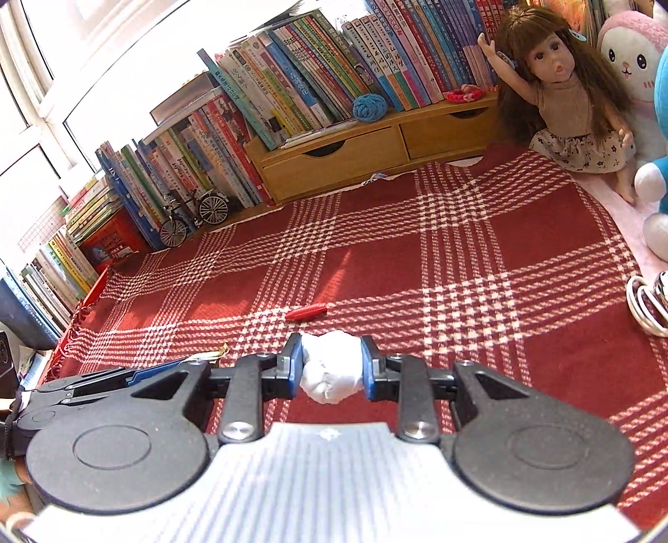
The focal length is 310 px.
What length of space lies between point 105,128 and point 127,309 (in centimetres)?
61.7

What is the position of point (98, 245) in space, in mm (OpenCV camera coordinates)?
(-622, -56, 662)

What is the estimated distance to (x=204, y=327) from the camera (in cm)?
37.6

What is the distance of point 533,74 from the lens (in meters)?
0.274

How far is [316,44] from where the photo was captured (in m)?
0.422

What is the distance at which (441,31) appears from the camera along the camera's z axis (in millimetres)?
354

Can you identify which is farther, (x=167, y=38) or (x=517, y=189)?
(x=167, y=38)

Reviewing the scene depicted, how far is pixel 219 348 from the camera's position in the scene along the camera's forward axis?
33.6cm

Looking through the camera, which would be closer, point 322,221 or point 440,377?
point 440,377

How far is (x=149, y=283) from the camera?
546 millimetres

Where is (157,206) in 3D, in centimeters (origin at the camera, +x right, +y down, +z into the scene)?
(-39.2, -13.4, 61.6)

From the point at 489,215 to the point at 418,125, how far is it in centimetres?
20.3

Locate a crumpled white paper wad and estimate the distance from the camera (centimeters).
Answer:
[332, 370], 12.2 centimeters

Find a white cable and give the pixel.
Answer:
[641,305]

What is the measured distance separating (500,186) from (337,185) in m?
0.277

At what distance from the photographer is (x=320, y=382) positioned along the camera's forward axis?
0.399 feet

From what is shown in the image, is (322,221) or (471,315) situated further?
(322,221)

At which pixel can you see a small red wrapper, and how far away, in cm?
(307, 312), 31.3 cm

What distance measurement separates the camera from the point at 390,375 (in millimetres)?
95

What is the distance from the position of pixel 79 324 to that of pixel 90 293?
0.299 ft
